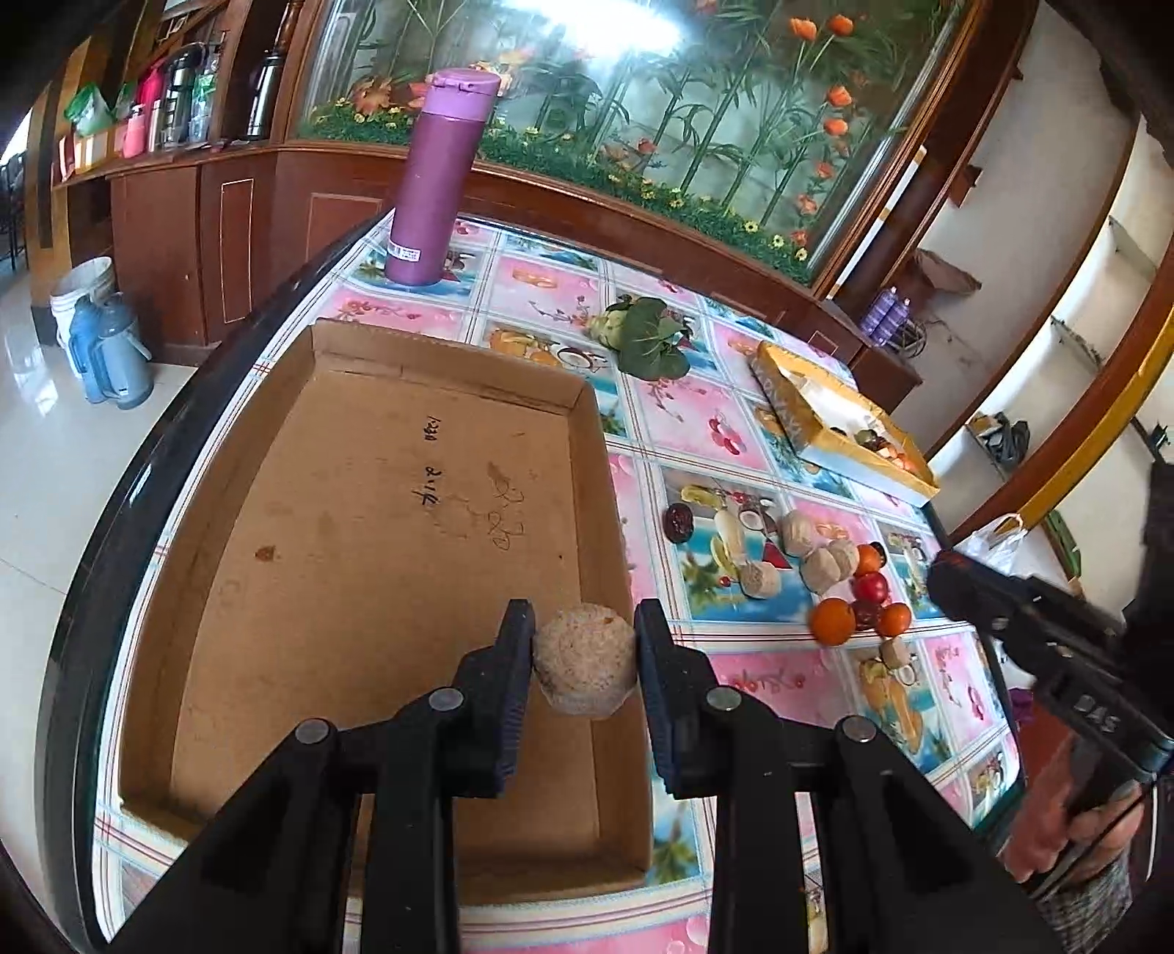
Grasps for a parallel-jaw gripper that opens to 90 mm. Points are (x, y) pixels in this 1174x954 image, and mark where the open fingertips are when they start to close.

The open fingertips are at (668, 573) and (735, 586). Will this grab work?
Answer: No

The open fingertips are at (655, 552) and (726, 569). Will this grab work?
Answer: No

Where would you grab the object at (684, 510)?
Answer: [[651, 520], [701, 531]]

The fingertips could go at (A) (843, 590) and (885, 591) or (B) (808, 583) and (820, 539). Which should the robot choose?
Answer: B

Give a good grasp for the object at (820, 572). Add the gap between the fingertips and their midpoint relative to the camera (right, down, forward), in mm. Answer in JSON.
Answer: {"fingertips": [[781, 511], [831, 598]], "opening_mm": 85, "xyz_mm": [180, 48, 333]}

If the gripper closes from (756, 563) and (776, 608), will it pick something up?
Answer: Yes

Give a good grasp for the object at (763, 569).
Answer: [[731, 554], [781, 611]]

